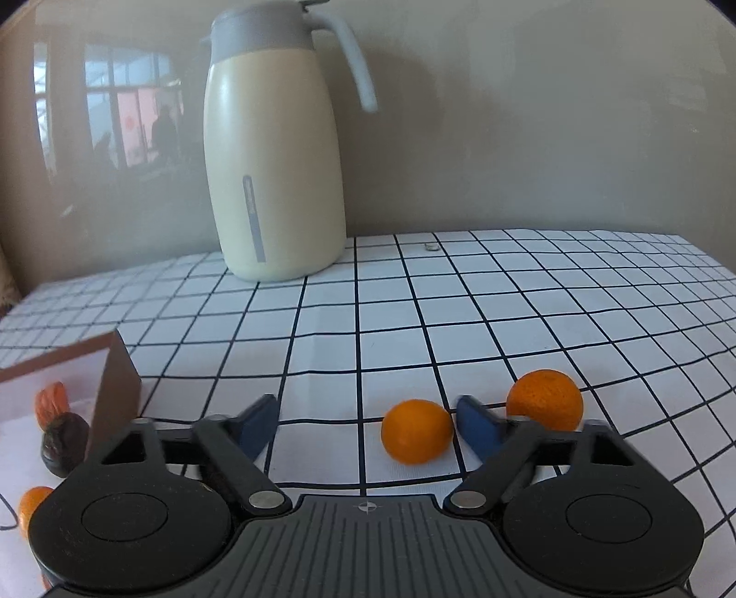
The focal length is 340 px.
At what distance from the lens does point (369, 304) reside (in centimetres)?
27.6

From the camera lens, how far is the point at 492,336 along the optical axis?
0.23 m

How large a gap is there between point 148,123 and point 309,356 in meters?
0.38

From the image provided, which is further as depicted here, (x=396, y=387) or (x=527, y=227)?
(x=527, y=227)

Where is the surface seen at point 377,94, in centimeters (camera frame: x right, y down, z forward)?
(1.1, -25.2, 33.2)

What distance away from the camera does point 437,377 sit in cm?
20.2

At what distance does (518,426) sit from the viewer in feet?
0.30

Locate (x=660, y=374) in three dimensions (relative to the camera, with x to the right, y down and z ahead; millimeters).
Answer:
(208, 41, 175)

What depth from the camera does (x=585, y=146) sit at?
1.168ft

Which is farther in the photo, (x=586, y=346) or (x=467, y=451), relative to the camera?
(x=586, y=346)

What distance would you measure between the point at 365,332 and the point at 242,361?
8.9 cm

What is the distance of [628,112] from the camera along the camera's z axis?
0.32 metres

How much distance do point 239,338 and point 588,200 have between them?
1.565 feet

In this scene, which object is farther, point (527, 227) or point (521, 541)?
point (527, 227)

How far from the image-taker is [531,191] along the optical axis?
0.39 meters

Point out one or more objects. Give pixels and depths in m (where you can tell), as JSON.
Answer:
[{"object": "brown box", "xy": [113, 387], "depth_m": 0.152}, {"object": "dark fruit", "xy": [65, 442]}, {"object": "cream thermos jug", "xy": [272, 152], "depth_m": 0.254}, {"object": "orange fruit", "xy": [32, 506]}]

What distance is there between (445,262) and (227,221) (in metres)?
0.21

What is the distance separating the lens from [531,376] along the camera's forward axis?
0.15 meters
